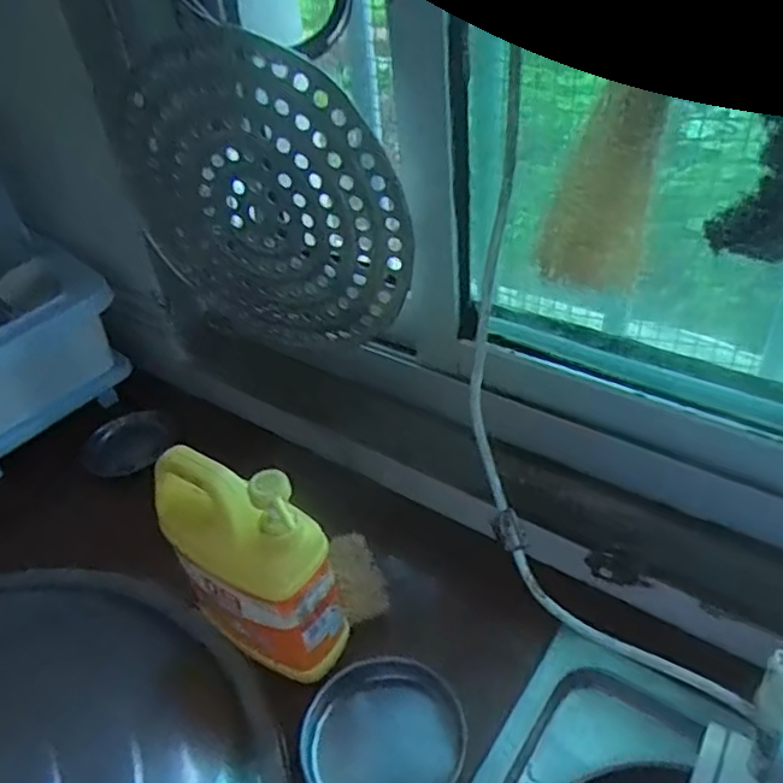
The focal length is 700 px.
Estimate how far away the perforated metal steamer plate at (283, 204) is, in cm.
61.7
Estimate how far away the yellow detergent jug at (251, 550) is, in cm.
57.5
